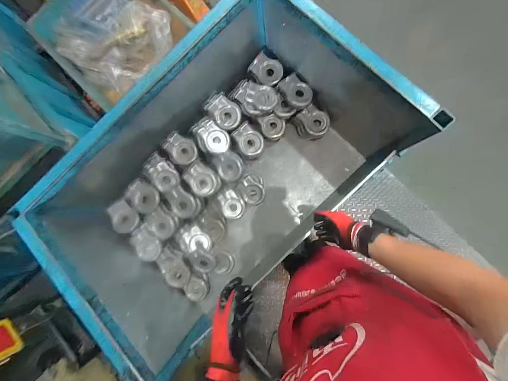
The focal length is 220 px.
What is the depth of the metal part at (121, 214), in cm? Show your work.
Opposite edges: (110, 205), (134, 229)
Physical size: about 13.0 cm
Apparent size = sqrt((134 - 110)^2 + (229 - 205)^2) = 34 px
Depth = focal length * physical size / apparent size = 220 * 13.0 / 34 = 84.1 cm
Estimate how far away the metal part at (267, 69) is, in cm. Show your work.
Opposite edges: (253, 60), (279, 80)
Physical size: about 12.7 cm
Apparent size = sqrt((279 - 253)^2 + (80 - 60)^2) = 33 px
Depth = focal length * physical size / apparent size = 220 * 12.7 / 33 = 84.7 cm
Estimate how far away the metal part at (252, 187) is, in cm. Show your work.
Opposite edges: (252, 173), (255, 205)
Physical size: about 13.2 cm
Apparent size = sqrt((255 - 252)^2 + (205 - 173)^2) = 32 px
Depth = focal length * physical size / apparent size = 220 * 13.2 / 32 = 90.8 cm
